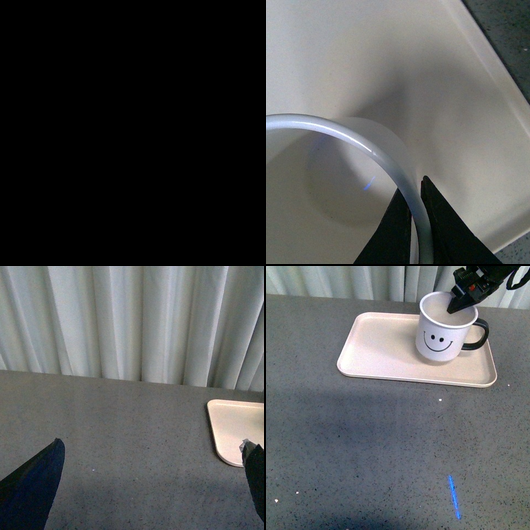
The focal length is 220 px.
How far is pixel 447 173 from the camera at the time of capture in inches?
7.03

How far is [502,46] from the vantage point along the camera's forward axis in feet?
0.607

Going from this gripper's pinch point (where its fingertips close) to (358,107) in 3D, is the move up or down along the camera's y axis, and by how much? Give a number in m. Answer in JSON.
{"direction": "up", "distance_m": 0.044}

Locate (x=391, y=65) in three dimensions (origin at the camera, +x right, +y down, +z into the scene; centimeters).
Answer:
(-0.5, -5.5, 18.1)

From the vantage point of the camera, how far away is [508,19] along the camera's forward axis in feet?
0.609

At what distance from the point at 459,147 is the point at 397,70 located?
8.2 cm

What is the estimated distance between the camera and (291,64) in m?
0.178

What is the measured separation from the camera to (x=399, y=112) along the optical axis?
0.180m

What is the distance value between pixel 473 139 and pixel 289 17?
182 mm

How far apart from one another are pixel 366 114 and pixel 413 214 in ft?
0.383

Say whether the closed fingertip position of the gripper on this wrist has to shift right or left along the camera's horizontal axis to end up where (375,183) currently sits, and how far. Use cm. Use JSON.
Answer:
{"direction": "left", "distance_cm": 2.6}

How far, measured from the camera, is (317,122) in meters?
0.071

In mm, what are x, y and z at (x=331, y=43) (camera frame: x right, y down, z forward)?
(-55, -73, 180)

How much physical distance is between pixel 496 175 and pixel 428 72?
10.2cm

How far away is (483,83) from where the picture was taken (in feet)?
0.599

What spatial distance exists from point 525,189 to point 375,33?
181 millimetres

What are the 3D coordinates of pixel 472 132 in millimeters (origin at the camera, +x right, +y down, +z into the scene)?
(61, 1, 181)

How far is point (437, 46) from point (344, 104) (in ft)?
0.299

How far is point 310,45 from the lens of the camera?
0.589ft

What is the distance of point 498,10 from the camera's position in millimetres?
186

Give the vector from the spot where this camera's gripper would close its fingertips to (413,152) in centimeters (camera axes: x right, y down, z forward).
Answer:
(0.5, -0.7, 7.8)

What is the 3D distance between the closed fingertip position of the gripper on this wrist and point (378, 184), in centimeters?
8.0
